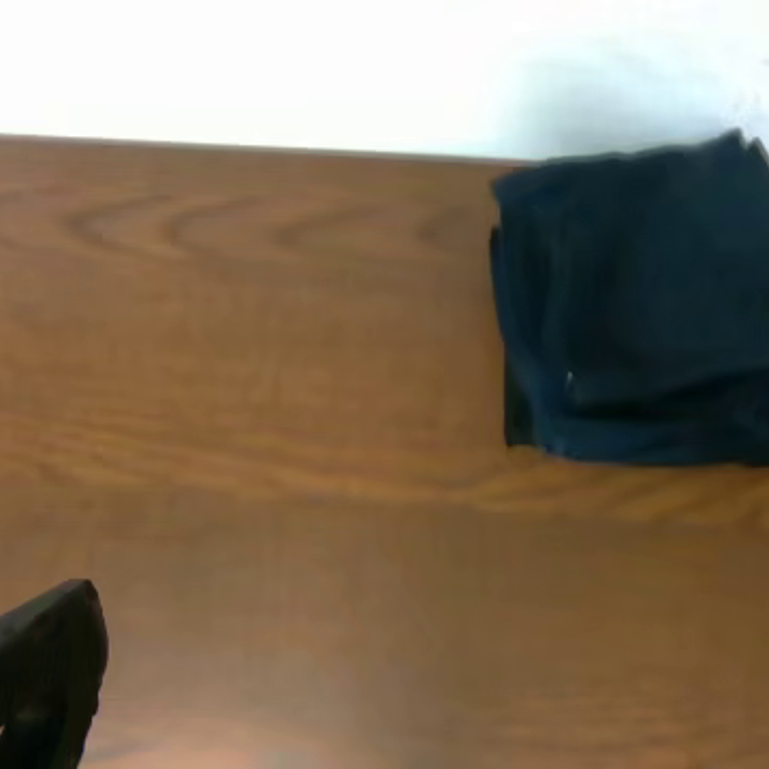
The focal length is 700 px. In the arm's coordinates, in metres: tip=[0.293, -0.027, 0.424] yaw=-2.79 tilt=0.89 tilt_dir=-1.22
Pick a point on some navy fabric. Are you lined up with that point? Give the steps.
Navy fabric: at (680, 362)
Going straight down, the gripper lands at: (442, 711)
Gap right in the image ≈ 0.173 m
Gap up in the image ≈ 0.228 m
Image right, in the arm's axes = (cos(yaw), sin(yaw)) = (cos(-2.79), sin(-2.79)) = (-0.939, -0.344)
Image up, in the arm's axes = (-sin(yaw), cos(yaw)) = (0.344, -0.939)
Move = gap right × image right + gap up × image up = 0.173 × (-0.939, -0.344) + 0.228 × (0.344, -0.939) = (-0.084, -0.274) m
New position = tip + move = (0.293, -0.027) + (-0.084, -0.274) = (0.209, -0.301) m
Distance to move = √((-0.084)² + (-0.274)²) = 0.287 m
Lined up (within 0.02 m)? 0.287 ≥ 0.02, so no
